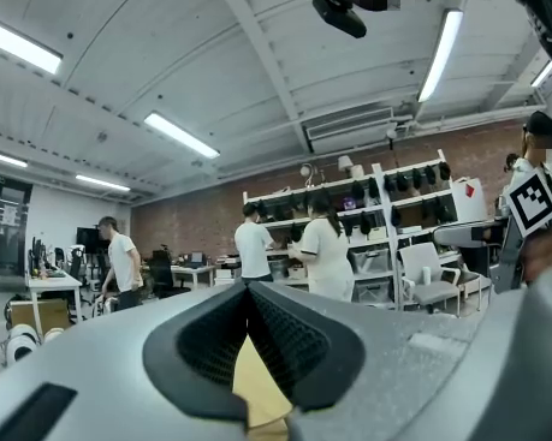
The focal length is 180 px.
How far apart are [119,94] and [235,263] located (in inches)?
119.36

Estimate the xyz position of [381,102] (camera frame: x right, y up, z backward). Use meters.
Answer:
(1.622, 1.648, -2.198)

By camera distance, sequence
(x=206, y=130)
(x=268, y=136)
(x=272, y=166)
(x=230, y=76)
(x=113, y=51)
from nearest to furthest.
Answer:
1. (x=113, y=51)
2. (x=230, y=76)
3. (x=206, y=130)
4. (x=268, y=136)
5. (x=272, y=166)

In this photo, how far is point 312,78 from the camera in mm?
1710

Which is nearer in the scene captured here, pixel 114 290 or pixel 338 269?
pixel 338 269

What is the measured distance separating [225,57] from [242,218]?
274.2cm

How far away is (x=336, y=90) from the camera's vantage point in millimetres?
1951

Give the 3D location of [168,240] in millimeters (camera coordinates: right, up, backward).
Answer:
(-2634, -581, -4090)

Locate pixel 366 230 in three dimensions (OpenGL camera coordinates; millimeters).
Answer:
(1145, -141, -2270)

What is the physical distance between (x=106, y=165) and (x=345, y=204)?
4.463 meters

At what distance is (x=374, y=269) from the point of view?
90.35 inches

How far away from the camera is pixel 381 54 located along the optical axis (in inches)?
54.76

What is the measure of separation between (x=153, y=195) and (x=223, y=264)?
3.114m

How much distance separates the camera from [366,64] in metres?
1.531

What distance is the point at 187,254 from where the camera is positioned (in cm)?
387.2

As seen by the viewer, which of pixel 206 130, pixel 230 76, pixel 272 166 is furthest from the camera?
pixel 272 166

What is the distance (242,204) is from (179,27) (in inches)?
117.98

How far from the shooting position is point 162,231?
13.698 feet

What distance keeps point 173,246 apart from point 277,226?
2840 millimetres

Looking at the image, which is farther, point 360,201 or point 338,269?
point 360,201

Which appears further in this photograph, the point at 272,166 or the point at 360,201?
the point at 272,166

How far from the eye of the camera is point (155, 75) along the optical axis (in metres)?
1.220

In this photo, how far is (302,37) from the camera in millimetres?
1176
